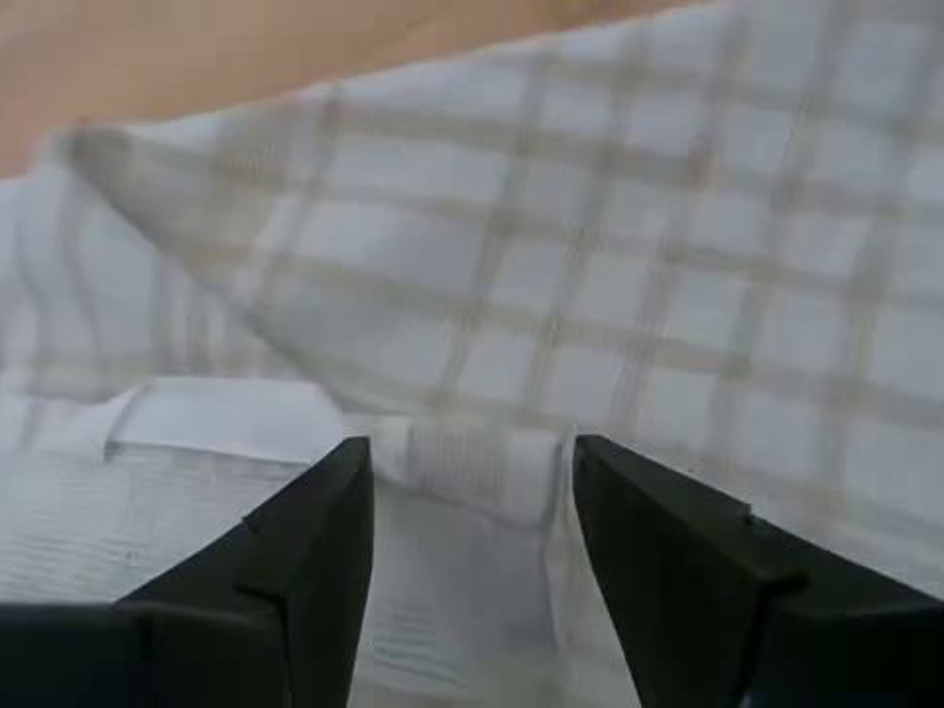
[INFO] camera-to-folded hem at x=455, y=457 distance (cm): 13.5
